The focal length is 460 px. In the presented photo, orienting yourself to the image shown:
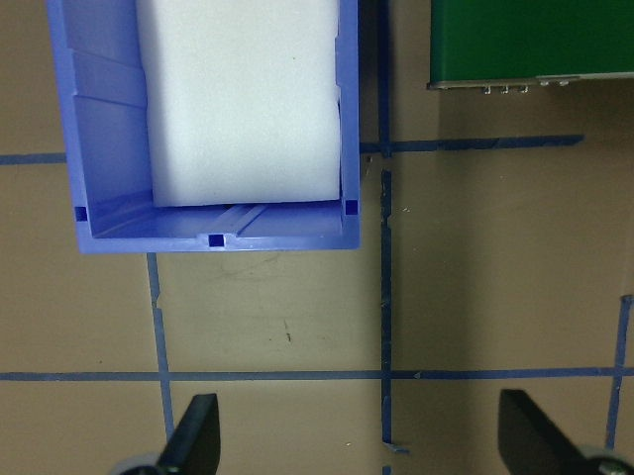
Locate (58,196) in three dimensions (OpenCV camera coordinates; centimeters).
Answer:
(-26.4, -4.2, 46.2)

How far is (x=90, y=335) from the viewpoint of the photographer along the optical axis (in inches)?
19.49

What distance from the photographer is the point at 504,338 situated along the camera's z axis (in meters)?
0.470

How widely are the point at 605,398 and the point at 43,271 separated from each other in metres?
0.605

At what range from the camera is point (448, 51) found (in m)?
0.349

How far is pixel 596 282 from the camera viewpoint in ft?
1.482

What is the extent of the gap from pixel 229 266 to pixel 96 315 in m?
0.157

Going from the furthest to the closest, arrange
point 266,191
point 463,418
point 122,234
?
point 463,418
point 266,191
point 122,234

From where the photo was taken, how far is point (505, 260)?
452mm

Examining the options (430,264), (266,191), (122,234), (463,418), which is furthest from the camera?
(463,418)

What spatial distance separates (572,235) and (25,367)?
594 mm

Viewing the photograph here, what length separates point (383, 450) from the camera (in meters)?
0.506

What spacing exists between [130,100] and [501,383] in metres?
0.449

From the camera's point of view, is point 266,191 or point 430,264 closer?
point 266,191

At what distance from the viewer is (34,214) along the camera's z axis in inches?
18.41

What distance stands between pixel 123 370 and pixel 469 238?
39.3 cm

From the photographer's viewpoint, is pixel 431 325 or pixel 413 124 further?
pixel 431 325

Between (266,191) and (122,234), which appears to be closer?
(122,234)

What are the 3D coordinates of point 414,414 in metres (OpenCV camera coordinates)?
(0.101, 0.190, 0.494)

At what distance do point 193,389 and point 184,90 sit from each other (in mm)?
313

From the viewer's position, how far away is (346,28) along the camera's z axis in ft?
0.941

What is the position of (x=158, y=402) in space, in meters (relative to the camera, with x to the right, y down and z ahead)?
(-0.181, 0.183, 0.509)

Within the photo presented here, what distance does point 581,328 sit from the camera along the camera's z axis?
1.519 ft
